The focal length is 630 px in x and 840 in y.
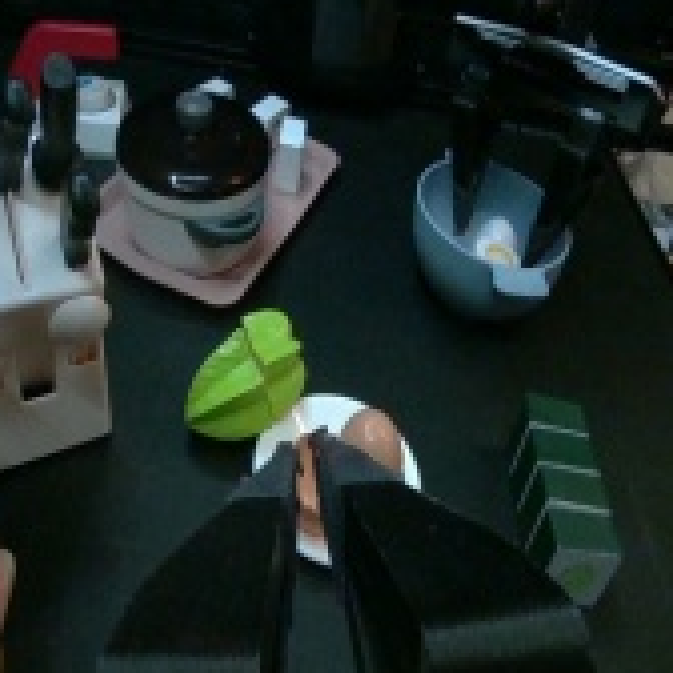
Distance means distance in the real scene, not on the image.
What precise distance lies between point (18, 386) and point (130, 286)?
118mm

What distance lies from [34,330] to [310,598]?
0.151 metres

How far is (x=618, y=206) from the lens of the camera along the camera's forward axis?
54.0 centimetres

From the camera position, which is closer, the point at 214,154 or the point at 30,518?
the point at 30,518

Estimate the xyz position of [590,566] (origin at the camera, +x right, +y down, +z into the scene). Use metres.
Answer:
(0.116, 0.079, 0.290)

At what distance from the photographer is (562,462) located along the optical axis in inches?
12.38

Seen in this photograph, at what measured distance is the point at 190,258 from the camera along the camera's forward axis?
0.391m

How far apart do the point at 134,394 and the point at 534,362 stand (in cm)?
24.6

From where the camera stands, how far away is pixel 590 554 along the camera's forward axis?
0.287m

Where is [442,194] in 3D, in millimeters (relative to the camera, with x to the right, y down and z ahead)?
(74, -74, 447)

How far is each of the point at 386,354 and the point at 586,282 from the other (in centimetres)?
17.3

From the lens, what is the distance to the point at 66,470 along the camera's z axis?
30.5 cm

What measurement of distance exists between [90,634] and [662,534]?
0.955 feet

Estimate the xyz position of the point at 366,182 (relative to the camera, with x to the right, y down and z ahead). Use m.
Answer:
(0.023, -0.091, 0.500)

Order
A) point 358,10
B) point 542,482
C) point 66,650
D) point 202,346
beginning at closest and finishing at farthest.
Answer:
point 66,650, point 542,482, point 202,346, point 358,10

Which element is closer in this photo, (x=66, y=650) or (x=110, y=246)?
(x=66, y=650)

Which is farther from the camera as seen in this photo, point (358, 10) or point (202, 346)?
point (358, 10)

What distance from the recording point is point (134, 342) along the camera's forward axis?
0.363 meters

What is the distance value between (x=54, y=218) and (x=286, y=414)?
5.44 inches

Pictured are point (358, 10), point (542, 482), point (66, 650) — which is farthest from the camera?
point (358, 10)

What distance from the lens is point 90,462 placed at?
1.018ft

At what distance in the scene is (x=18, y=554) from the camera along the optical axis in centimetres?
27.5

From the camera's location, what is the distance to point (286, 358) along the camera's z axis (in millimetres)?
327
